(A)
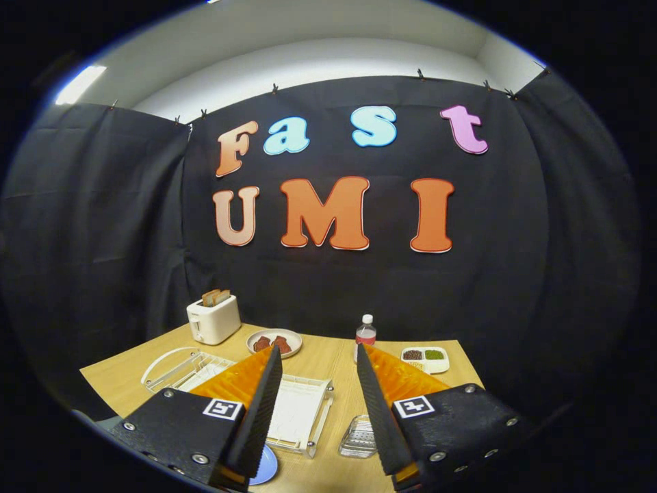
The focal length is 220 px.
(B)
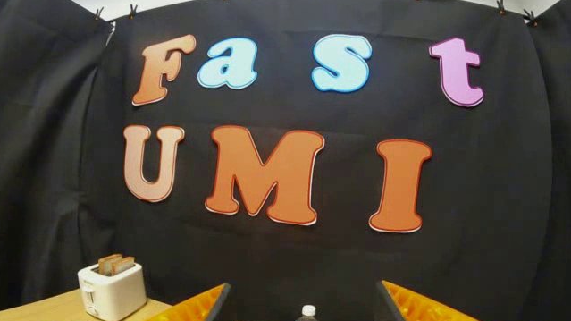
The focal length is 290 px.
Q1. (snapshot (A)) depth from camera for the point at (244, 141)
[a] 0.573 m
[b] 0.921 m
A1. [b] 0.921 m

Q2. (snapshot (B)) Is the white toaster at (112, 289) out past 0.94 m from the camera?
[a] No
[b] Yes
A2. [a] No

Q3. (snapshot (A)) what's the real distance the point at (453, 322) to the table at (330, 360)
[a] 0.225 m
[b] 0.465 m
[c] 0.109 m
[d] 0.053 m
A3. [b] 0.465 m

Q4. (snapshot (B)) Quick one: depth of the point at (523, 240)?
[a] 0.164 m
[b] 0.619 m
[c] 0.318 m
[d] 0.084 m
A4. [b] 0.619 m

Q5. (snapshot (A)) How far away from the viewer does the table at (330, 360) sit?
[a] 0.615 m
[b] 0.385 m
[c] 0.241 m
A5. [a] 0.615 m

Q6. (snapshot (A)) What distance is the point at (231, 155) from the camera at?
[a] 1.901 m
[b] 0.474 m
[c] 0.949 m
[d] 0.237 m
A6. [c] 0.949 m

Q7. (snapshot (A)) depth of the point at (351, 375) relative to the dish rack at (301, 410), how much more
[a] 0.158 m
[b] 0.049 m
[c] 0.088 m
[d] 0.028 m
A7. [a] 0.158 m

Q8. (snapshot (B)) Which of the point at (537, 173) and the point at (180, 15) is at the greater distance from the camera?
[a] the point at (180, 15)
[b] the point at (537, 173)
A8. [a] the point at (180, 15)

